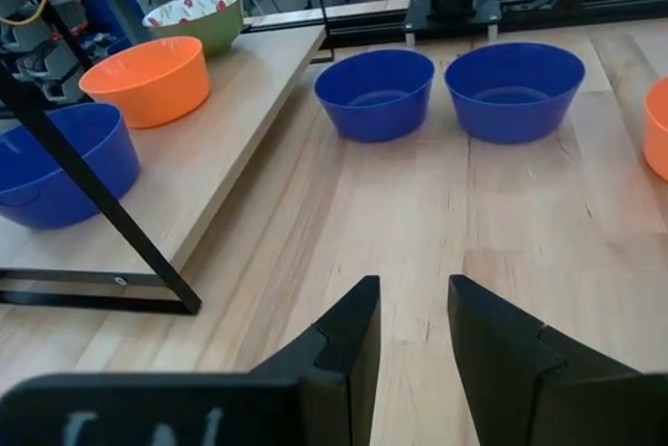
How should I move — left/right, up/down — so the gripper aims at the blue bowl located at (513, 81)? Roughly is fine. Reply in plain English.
Before approaching the blue bowl located at (513, 81), the arm must first move 0.13 m right and 0.06 m up.
